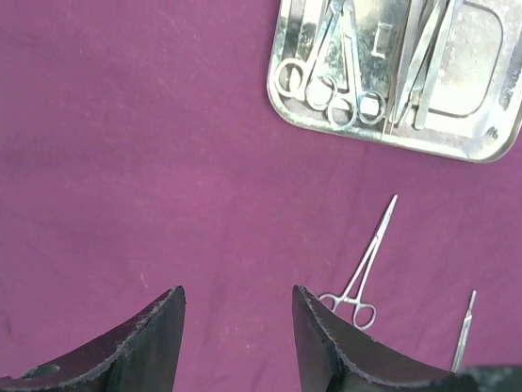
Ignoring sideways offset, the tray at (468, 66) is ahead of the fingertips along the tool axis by 24 cm.
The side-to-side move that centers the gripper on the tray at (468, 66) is 20 cm right.
